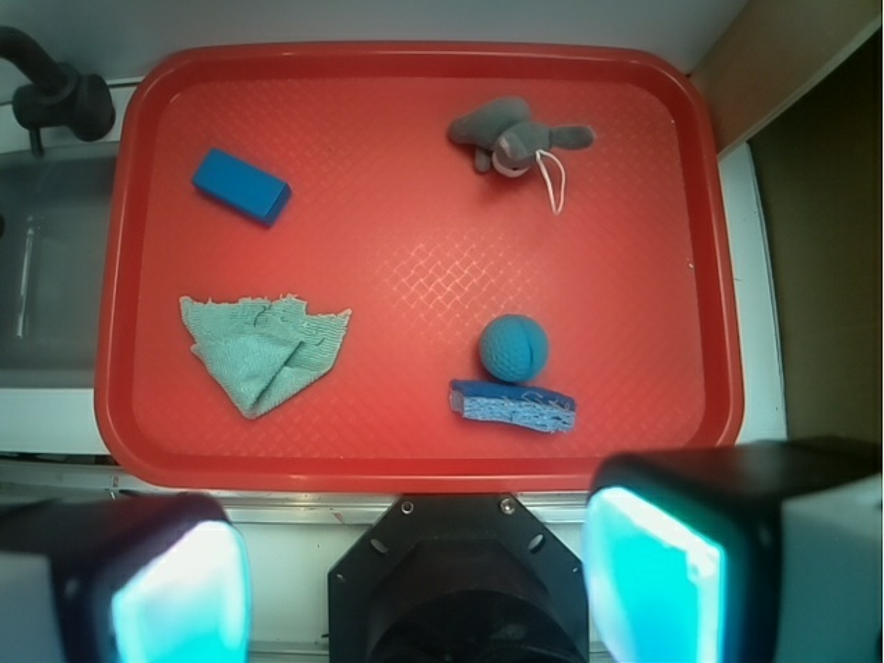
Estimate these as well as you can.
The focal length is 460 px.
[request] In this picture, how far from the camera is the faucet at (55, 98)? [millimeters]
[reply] about 276mm
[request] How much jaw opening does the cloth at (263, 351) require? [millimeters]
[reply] about 84mm
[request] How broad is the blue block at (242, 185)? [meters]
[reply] about 0.030m
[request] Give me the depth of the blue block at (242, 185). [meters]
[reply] about 0.290m
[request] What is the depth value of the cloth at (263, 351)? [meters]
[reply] about 0.273m
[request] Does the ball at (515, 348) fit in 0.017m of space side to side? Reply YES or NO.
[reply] NO
